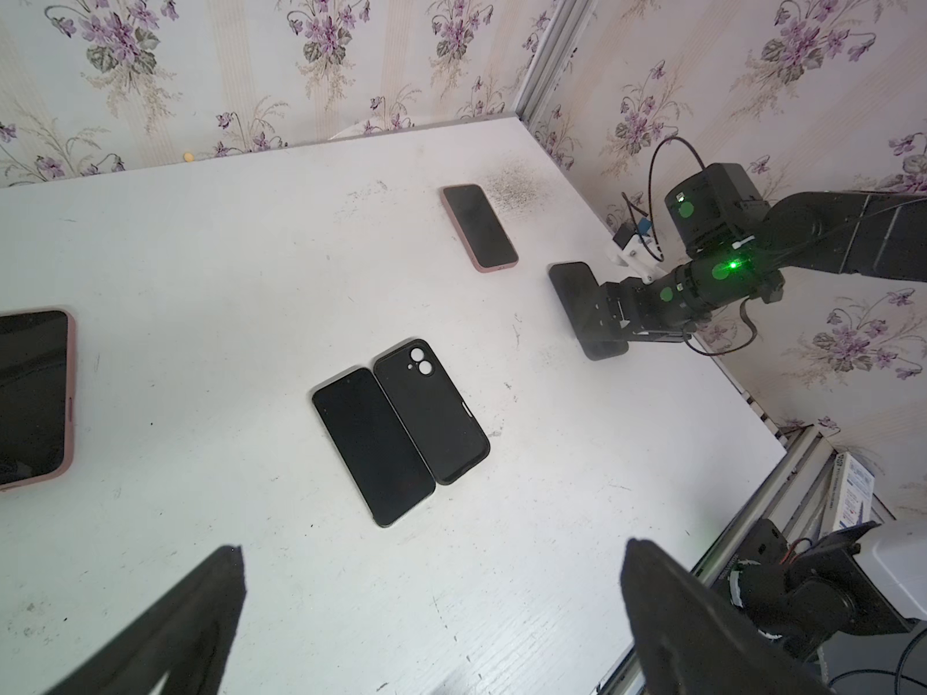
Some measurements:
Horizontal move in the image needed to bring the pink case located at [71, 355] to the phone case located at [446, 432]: right.
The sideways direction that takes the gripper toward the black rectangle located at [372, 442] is left.
